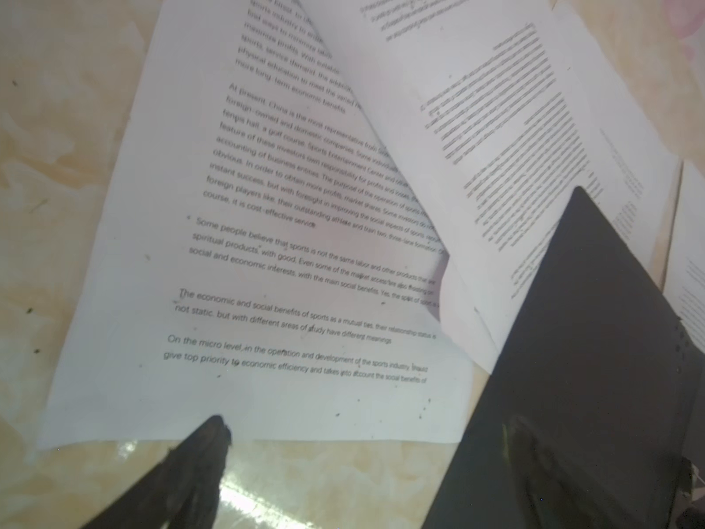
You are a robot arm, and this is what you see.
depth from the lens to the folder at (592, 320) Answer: 24.0 cm
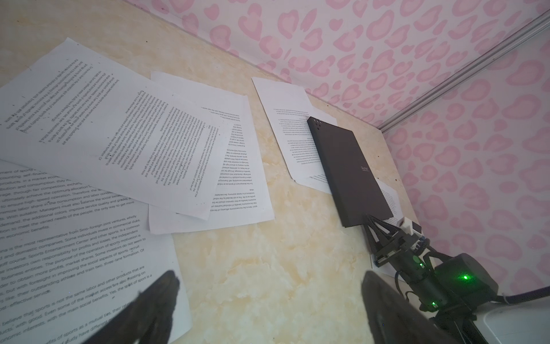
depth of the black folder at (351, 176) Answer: 55.1 cm
